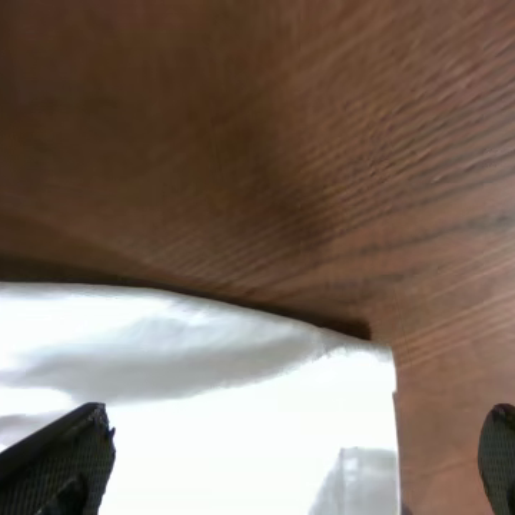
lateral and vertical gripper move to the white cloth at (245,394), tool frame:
2 centimeters to the left and 4 centimeters down
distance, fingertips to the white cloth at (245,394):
7 centimeters
